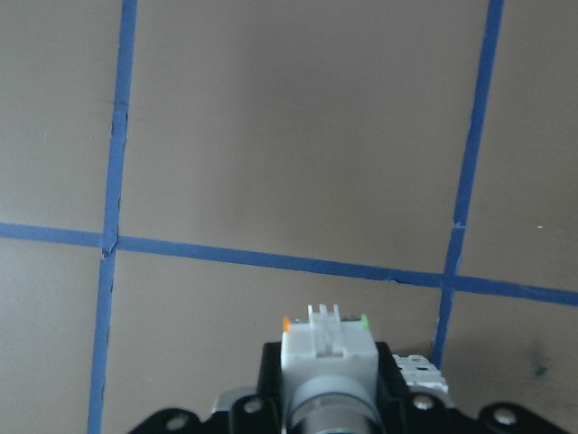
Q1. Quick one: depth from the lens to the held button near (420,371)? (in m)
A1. Somewhere near 0.273 m.

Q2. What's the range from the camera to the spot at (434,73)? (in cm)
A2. That's 28.0 cm.

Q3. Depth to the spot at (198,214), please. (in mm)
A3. Looks like 287 mm.

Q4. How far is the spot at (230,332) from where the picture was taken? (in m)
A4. That's 0.296 m.

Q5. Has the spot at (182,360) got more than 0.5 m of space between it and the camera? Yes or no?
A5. no

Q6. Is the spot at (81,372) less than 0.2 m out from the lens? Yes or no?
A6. no

